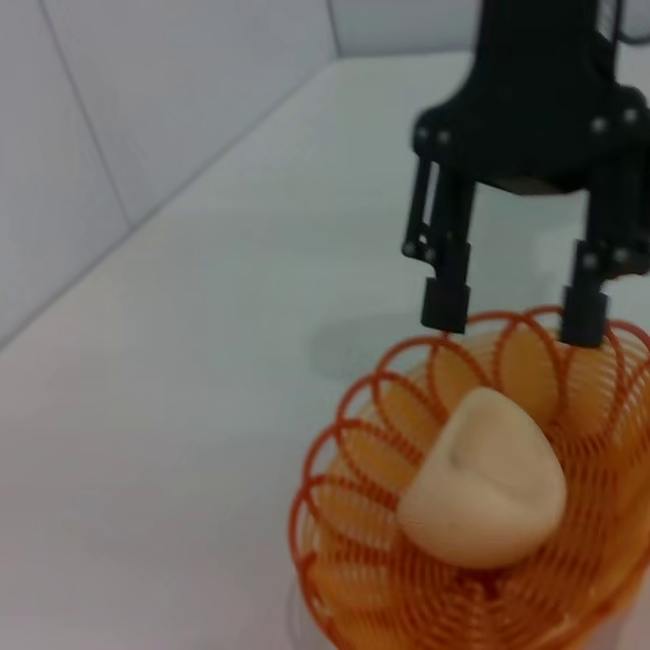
gripper aperture needed for the pastry at (x=482, y=477)?
(a) 3.3 cm
(b) 2.2 cm
(c) 5.0 cm
(d) 7.5 cm
Answer:
(c)
The pastry at (x=482, y=477) from the basket at (x=618, y=477), distance?
(a) 4.0 cm
(b) 6.8 cm
(c) 19.4 cm
(d) 11.5 cm
Answer:
(b)
